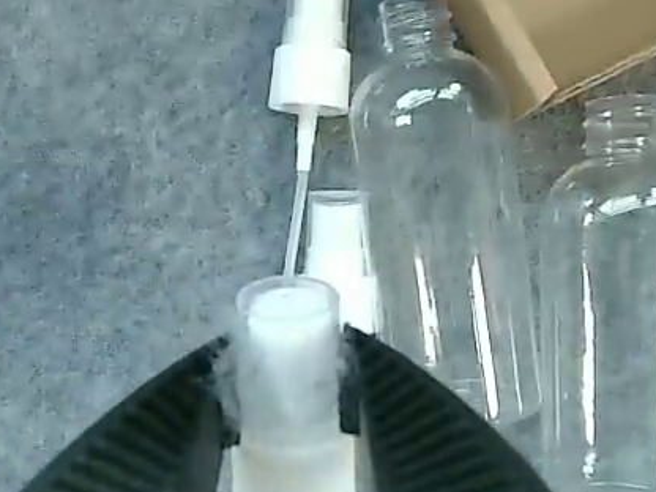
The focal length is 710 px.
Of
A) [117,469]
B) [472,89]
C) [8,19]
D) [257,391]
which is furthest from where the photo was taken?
[8,19]

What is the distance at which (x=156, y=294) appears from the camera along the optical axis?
220 mm

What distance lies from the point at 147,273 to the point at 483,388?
0.108 metres

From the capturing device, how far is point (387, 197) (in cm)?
21.2

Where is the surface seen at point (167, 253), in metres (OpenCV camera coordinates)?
(-0.050, 0.002, 0.219)

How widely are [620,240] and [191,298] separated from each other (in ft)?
0.416

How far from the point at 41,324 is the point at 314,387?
140 millimetres

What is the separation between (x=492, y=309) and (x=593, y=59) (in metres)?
0.075

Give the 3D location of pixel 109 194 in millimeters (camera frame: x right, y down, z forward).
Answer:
(-68, -16, 219)

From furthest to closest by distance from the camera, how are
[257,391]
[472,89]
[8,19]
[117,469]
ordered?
[8,19]
[472,89]
[257,391]
[117,469]

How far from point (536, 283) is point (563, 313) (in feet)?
0.038

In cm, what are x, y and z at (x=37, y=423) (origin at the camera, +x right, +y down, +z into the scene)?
(-9.5, 5.8, 22.8)

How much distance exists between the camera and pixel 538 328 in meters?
0.212

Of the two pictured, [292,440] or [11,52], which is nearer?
[292,440]

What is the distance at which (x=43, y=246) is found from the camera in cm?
22.2

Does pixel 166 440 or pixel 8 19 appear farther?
pixel 8 19

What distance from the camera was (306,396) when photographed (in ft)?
0.384

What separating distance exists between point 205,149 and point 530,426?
127 millimetres

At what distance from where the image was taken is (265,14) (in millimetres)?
210

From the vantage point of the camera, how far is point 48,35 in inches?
8.48

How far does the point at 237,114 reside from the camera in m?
0.213

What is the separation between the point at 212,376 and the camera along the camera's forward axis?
11.8cm

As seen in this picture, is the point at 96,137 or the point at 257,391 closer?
the point at 257,391
